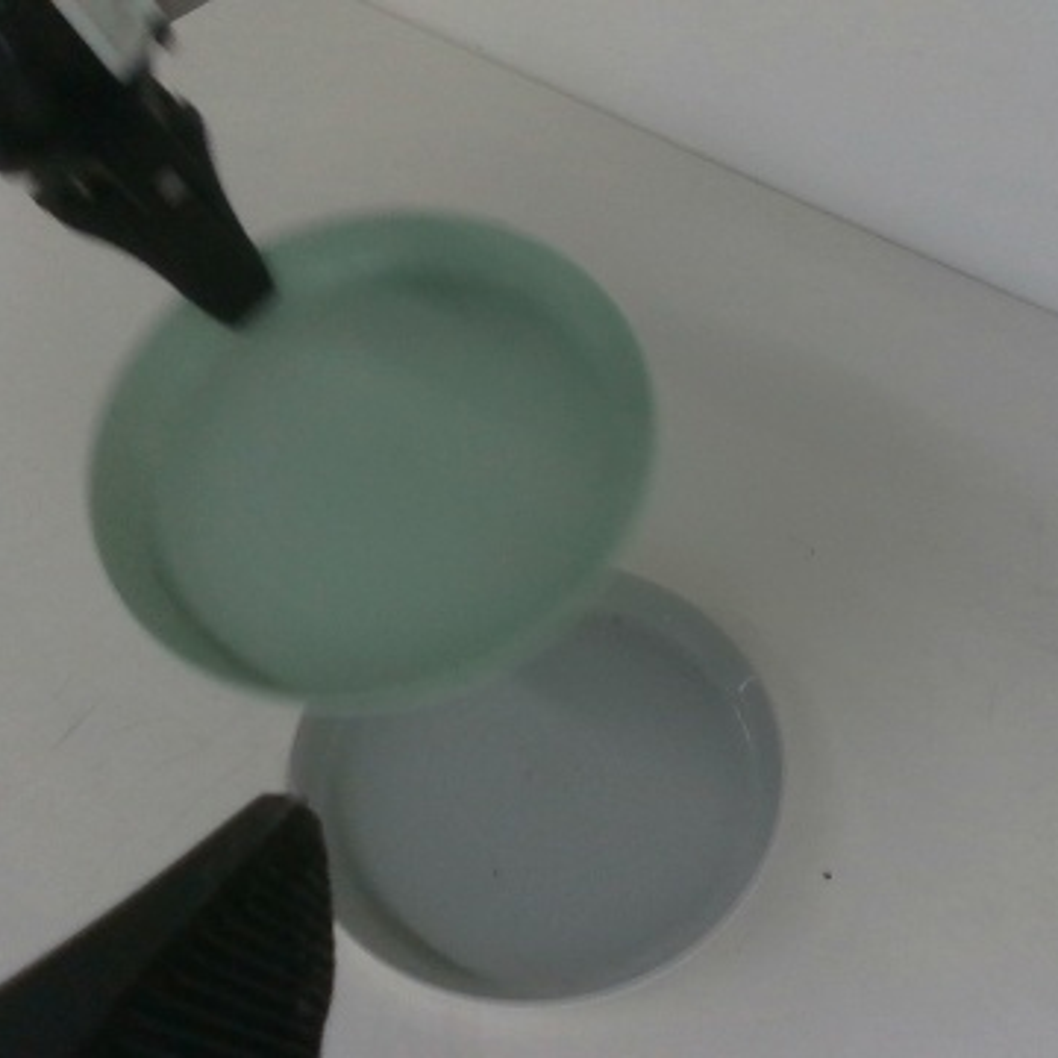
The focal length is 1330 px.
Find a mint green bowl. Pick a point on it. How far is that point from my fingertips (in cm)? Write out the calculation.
Where the fingertips would meet: pixel (729, 879), depth ≈ 11.9 cm
Mint green bowl: pixel (371, 456), depth ≈ 45.4 cm
Forward = object depth - fingertip depth = 45.4 - 11.9 = 33.5 cm
Right of the fingertips ≈ -10.4 cm
Down from the fingertips ≈ -5.5 cm
Distance = sqrt(forward^2 + right^2 + down^2) = sqrt(33.5^2 + (-10.4)^2 + (-5.5)^2) = 35.5 cm
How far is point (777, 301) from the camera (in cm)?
68.0
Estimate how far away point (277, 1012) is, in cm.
10.1
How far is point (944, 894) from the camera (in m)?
0.496
